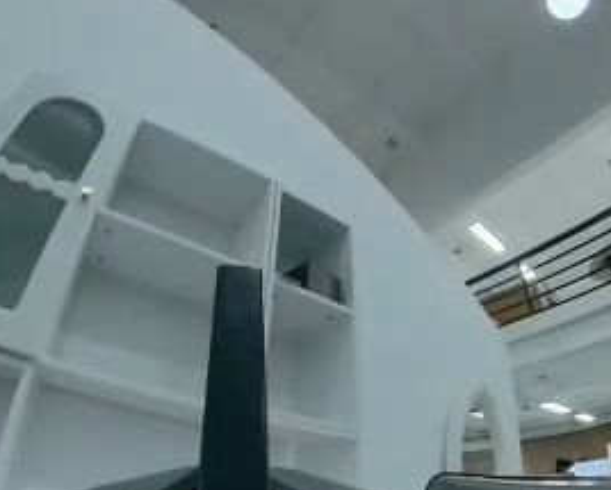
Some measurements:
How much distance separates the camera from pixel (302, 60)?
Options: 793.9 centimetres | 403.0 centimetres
403.0 centimetres
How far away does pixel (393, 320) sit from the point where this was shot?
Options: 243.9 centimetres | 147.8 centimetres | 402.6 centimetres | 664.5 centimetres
147.8 centimetres
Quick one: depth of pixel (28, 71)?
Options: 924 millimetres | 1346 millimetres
924 millimetres
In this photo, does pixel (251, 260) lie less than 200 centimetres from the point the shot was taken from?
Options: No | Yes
Yes
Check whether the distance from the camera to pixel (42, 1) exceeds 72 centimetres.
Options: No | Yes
Yes
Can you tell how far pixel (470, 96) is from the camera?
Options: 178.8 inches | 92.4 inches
178.8 inches
